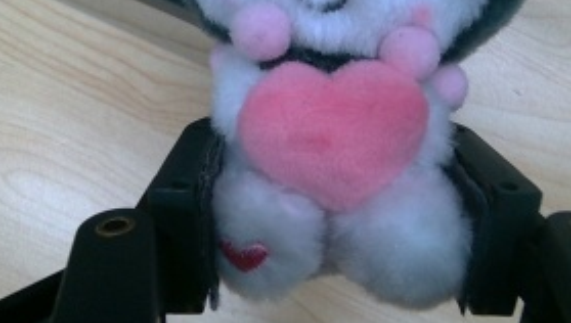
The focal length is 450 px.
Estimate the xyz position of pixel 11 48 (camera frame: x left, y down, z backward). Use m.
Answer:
(0.120, -0.050, -0.192)

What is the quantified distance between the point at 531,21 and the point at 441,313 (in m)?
0.13

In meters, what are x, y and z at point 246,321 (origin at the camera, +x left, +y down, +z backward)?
(0.016, 0.066, -0.189)

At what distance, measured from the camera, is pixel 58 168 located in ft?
0.63

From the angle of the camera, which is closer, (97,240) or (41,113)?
(97,240)

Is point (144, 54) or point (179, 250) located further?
point (144, 54)

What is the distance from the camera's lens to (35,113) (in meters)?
0.19

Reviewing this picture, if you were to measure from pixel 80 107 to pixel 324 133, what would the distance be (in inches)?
6.34

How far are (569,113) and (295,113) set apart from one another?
0.17 meters

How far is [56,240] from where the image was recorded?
19.1cm

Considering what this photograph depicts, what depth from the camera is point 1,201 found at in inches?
7.55

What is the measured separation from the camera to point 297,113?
0.205 feet

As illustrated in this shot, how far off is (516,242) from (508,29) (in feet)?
0.47

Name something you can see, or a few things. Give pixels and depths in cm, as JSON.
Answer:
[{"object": "plush toy", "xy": [336, 95], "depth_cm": 6.3}]

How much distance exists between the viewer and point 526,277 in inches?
2.90

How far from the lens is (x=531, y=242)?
0.239 ft

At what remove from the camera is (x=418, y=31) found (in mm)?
66
